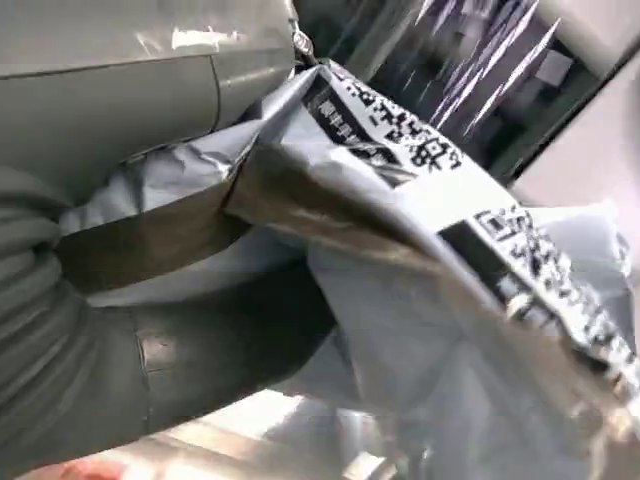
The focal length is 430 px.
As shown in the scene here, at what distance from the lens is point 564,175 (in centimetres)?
222.4

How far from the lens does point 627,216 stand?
2.23 metres

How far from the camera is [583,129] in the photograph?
6.842ft

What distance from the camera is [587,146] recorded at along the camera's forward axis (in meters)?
2.12
